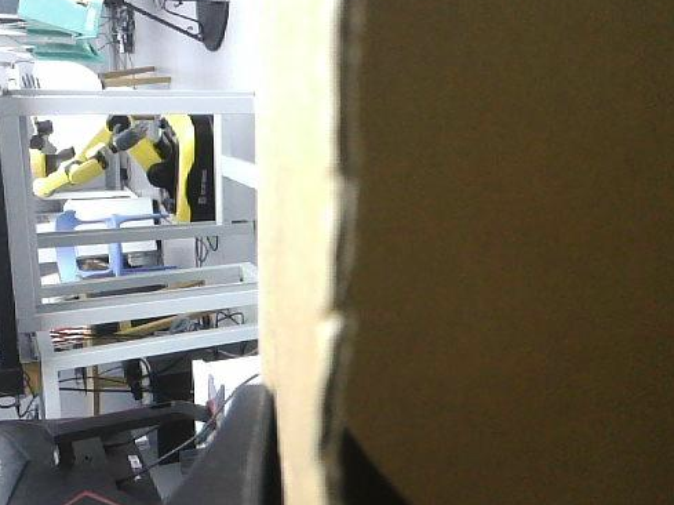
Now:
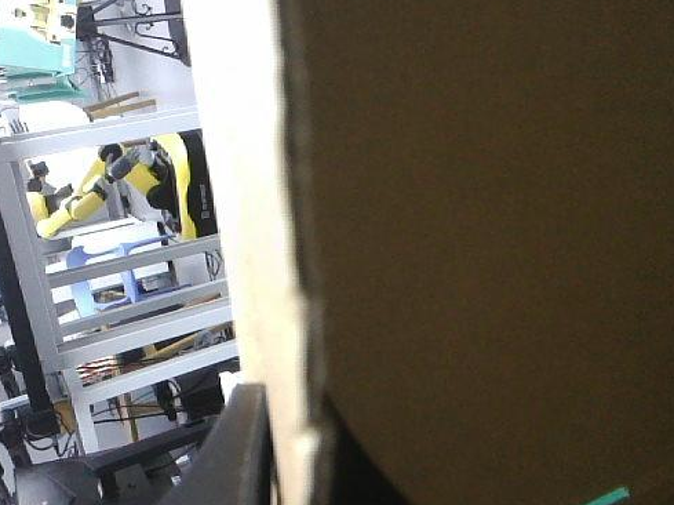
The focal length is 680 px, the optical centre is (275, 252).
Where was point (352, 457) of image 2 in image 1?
on the gripper
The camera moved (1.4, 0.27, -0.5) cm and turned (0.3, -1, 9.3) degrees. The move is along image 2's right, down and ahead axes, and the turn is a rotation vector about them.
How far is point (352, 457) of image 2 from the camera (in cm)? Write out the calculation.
Same point in image 1: it moves with the camera, so can't triangulate
Depth by eye ≈ 8.9 cm
